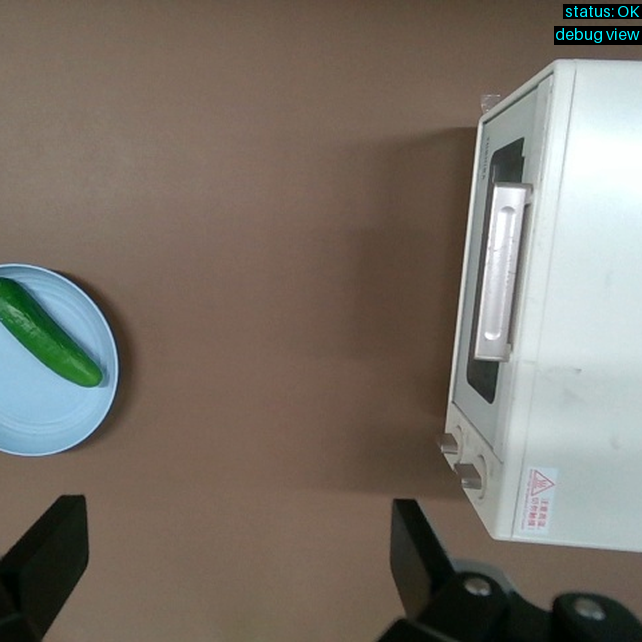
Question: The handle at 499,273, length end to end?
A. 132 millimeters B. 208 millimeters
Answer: A

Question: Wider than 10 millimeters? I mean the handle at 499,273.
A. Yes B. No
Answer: A

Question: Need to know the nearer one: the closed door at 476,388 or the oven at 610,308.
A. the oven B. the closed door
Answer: A

